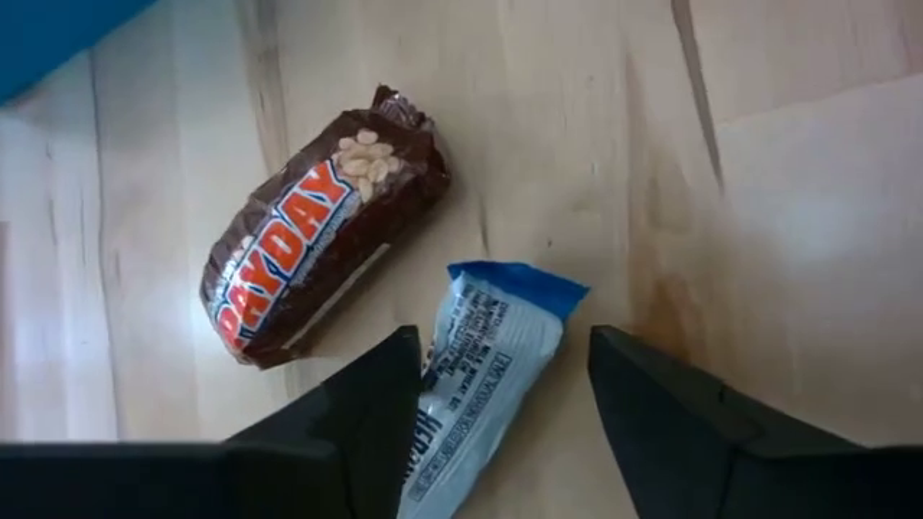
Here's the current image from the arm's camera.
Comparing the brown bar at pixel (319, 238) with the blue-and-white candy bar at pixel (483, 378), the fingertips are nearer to the blue-and-white candy bar.
